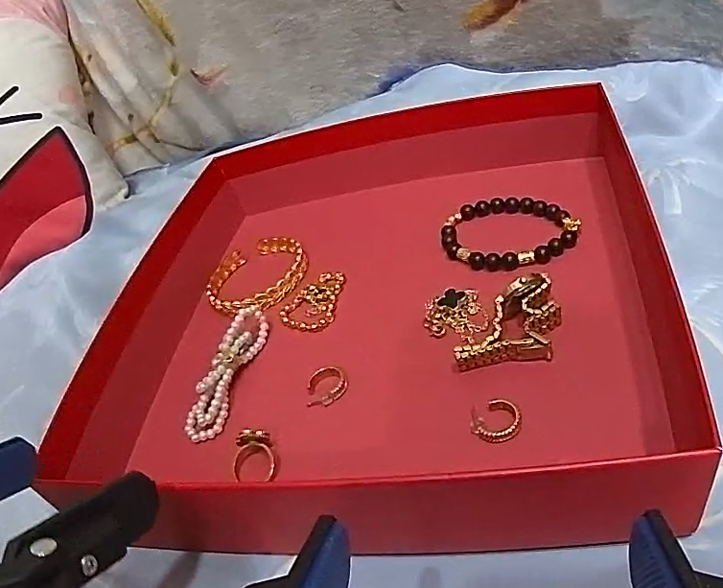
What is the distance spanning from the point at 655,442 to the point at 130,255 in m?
0.371

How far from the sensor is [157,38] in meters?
0.480

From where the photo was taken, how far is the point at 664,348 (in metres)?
0.193

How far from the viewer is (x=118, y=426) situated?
0.259m

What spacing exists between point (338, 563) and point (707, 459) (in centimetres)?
9.4

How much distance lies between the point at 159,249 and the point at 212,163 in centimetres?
8.4

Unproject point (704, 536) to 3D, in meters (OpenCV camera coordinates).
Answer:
(0.106, 0.075, 0.153)

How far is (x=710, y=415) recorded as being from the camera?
0.428ft

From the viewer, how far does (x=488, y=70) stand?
386 mm

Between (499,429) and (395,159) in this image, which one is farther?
(395,159)

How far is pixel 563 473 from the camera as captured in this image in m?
0.137

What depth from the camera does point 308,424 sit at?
24.2 cm

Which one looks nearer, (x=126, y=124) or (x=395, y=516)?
(x=395, y=516)

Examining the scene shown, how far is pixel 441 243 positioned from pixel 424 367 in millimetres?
81

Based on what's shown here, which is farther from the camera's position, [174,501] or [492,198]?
[492,198]

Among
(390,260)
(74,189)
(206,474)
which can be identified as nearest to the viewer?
(206,474)

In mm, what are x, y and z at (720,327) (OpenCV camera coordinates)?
(148, 11, 214)

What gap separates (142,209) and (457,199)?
11.06 inches

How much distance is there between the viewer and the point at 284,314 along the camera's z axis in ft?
0.982

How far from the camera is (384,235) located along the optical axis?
32.8 cm

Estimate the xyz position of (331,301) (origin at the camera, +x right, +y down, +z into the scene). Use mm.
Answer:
(-15, 4, 295)

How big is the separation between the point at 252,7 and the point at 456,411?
0.359 m

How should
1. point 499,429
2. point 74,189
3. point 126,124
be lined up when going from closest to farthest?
point 499,429, point 74,189, point 126,124
